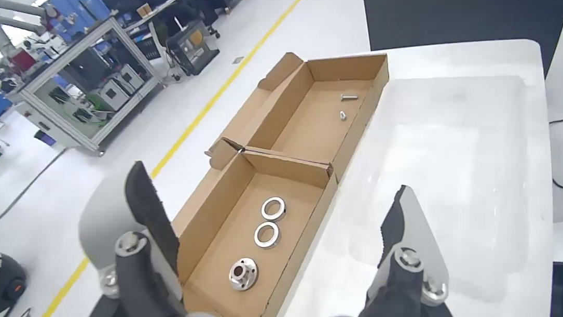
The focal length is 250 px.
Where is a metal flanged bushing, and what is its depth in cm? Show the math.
Location: (243, 275)
Edges: (243, 258), (243, 290)
Apparent span = 290 - 258 = 32 px
Physical span ≈ 5.5 cm
Distance = focal length × physical span / apparent span = 250 × 5.5 / 32 = 43.0 cm
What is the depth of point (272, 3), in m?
3.44
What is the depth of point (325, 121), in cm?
59.0
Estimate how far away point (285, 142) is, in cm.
60.6
